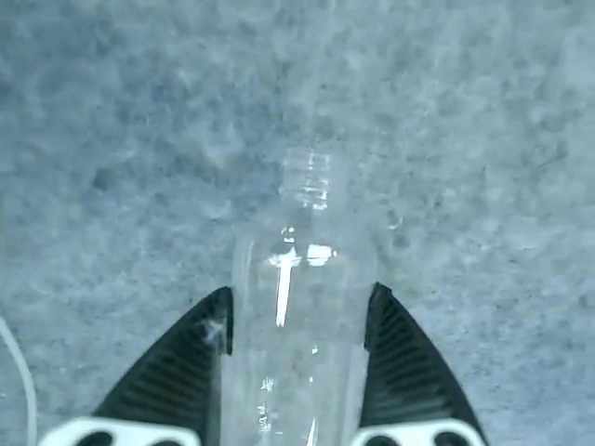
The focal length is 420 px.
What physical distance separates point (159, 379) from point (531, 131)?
0.133m

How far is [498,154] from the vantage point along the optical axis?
143mm

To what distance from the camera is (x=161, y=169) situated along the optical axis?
0.476 ft

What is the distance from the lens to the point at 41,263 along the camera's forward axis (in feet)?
0.517

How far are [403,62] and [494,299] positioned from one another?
0.314 feet

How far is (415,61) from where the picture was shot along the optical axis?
0.438ft

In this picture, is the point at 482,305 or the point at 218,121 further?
the point at 482,305

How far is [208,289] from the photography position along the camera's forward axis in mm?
162

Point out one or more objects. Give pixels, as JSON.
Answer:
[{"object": "clear uncapped bottle", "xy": [299, 278]}]

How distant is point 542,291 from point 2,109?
203 mm

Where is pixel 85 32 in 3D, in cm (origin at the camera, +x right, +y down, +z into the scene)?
(-6.9, -5.9, 13.0)

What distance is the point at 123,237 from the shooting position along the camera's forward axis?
154 millimetres

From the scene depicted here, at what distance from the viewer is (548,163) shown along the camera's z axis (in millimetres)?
144

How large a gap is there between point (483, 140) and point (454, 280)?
0.053m

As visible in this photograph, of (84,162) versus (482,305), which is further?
(482,305)

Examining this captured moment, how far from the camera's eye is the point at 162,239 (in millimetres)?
154

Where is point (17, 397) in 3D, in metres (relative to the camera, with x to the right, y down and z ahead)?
(-0.125, 0.075, 0.180)
